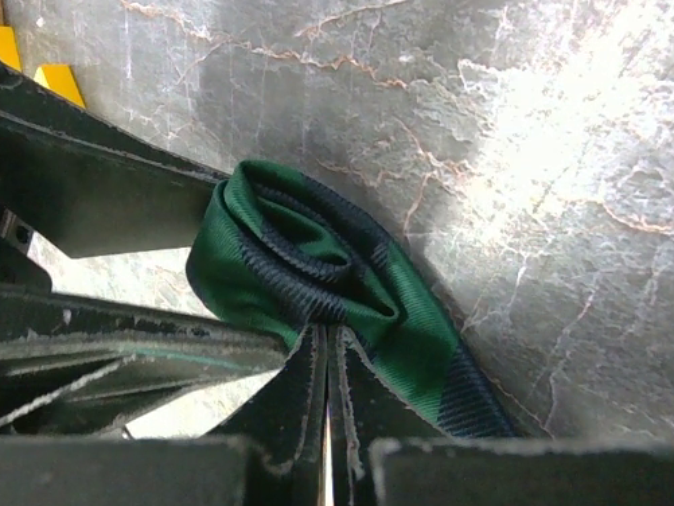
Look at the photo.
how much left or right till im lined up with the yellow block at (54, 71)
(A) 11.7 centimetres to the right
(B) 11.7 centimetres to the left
B
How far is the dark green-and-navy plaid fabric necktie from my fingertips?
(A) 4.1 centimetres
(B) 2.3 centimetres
B
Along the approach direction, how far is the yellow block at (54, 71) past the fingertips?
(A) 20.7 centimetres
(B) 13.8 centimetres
B
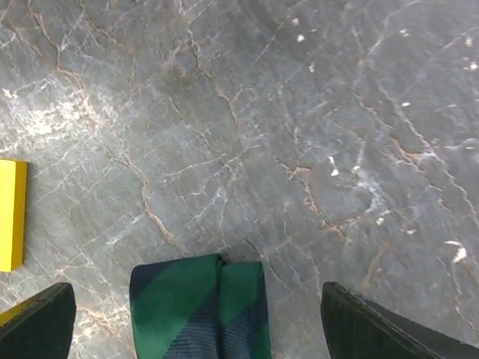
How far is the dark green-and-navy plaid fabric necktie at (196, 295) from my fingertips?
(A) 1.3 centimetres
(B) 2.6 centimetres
B
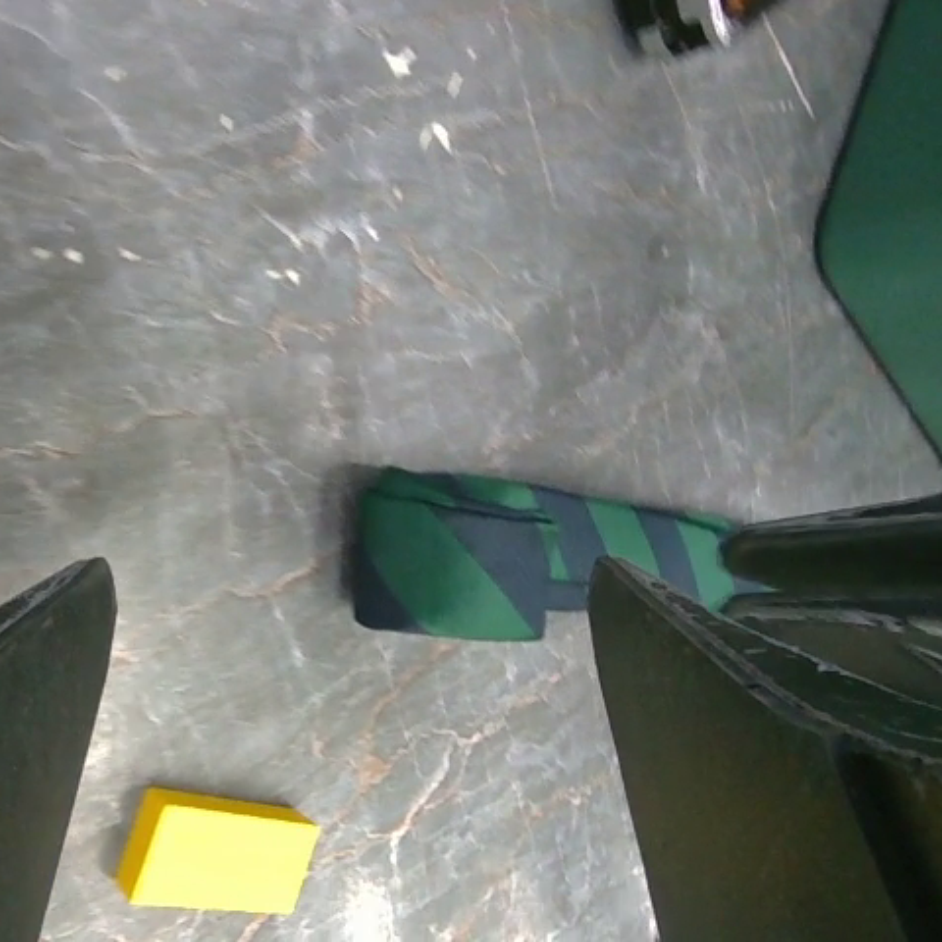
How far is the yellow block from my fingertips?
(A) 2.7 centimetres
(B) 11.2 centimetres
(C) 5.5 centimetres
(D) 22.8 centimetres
B
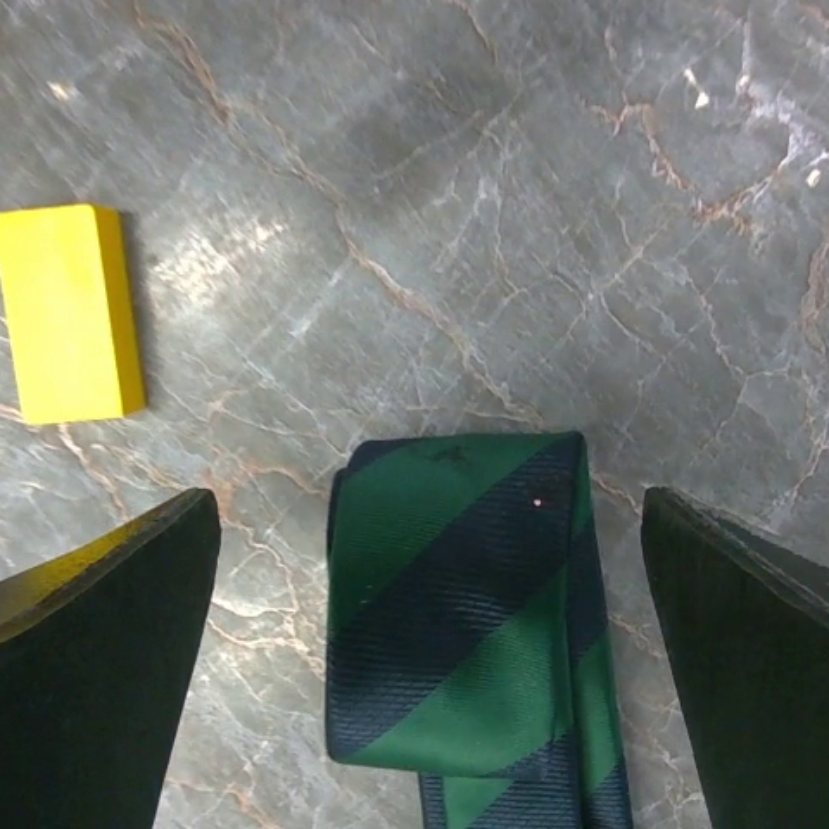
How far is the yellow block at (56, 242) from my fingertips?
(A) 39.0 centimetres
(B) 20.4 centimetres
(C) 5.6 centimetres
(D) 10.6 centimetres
D
